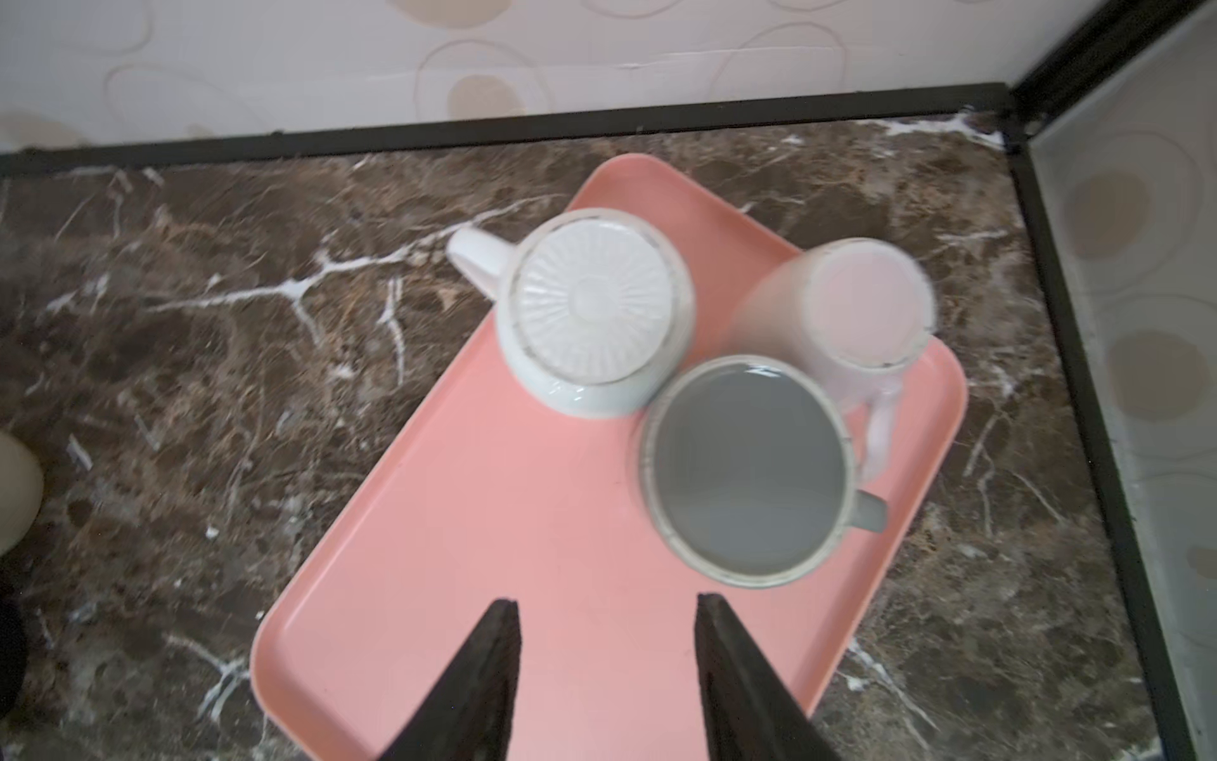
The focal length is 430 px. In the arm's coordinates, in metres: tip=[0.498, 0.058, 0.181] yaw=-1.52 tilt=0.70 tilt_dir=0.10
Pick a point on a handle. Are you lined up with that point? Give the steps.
Handle: at (479, 252)
Where the gripper would land if it went straight down: (614, 535)
Offset right in the image ≈ -0.062 m
Offset up in the image ≈ 0.128 m
Image right, in the arm's axes = (cos(yaw), sin(yaw)) = (cos(-1.52), sin(-1.52)) = (0.051, -0.999)
Image up, in the arm's axes = (-sin(yaw), cos(yaw)) = (0.999, 0.051)
Move = offset right · image right + offset up · image up = -0.062 · (0.051, -0.999) + 0.128 · (0.999, 0.051) = (0.125, 0.068) m
Goal = tip + move = (0.498, 0.058) + (0.125, 0.068) = (0.623, 0.126) m
Length of the move = √(0.125² + 0.068²) = 0.142 m
Lined up (within 0.02 m)? 0.142 ≥ 0.02, so no
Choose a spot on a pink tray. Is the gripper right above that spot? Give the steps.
Pink tray: at (492, 508)
Where the gripper would land if it went straight down: (614, 535)
Offset right in the image ≈ -0.073 m
Offset up in the image ≈ 0.015 m
Image right, in the arm's axes = (cos(yaw), sin(yaw)) = (cos(-1.52), sin(-1.52)) = (0.051, -0.999)
Image up, in the arm's axes = (-sin(yaw), cos(yaw)) = (0.999, 0.051)
Move = offset right · image right + offset up · image up = -0.073 · (0.051, -0.999) + 0.015 · (0.999, 0.051) = (0.011, 0.074) m
Goal = tip + move = (0.498, 0.058) + (0.011, 0.074) = (0.509, 0.132) m
Length of the move = √(0.011² + 0.074²) = 0.075 m
Lined up (within 0.02 m)? 0.075 ≥ 0.02, so no
